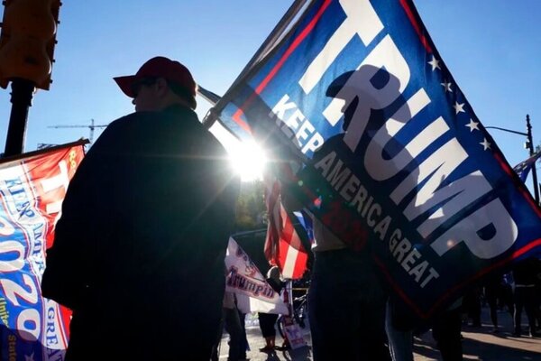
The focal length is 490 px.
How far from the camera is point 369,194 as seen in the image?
2.87 metres

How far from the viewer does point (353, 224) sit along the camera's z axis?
275cm

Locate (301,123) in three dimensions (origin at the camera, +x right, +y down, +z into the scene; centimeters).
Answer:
(19, -35, 298)

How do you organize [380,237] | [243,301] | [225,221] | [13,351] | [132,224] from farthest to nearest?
[243,301] > [13,351] > [380,237] > [225,221] > [132,224]

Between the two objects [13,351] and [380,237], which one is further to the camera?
[13,351]

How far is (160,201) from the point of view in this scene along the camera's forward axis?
1752 millimetres

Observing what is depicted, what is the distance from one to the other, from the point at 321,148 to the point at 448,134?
829 millimetres

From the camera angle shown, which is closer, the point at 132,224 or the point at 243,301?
the point at 132,224

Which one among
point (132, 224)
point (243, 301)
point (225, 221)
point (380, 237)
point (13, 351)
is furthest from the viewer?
point (243, 301)

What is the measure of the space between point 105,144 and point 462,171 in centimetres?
218

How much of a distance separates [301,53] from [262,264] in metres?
33.1

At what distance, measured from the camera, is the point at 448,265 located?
2.89 m

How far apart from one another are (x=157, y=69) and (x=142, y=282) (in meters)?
0.99

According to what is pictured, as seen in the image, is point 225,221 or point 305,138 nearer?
point 225,221

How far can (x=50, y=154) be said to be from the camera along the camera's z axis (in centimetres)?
434

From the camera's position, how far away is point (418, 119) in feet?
9.96

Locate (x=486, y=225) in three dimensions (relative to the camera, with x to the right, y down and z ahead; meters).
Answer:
(1.31, 0.27, 2.99)

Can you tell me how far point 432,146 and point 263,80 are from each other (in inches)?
43.6

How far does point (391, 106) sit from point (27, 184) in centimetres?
308

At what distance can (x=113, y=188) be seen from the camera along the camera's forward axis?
5.45 feet

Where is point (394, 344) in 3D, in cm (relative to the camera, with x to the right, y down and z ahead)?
(96, 126, 380)

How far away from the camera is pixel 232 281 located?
667 cm

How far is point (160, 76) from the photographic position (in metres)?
2.15
